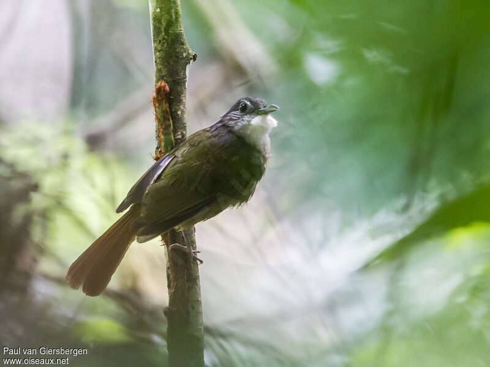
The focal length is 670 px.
If you stretched a string from the point at (405, 101) straight to the bird at (184, 189), how long would it be?
=> ~19.6 cm
Work out how far the point at (205, 146) is from the point at (93, 112).
=> I'd say 9.4 cm.
Give me the depth of the point at (405, 101).
=> Roughly 30.4 cm from the viewpoint.
The bird at (184, 189) — depth?
=> Roughly 45.8 cm from the viewpoint.
The point at (205, 146) or the point at (355, 19), farther from camera?
=> The point at (205, 146) is farther.
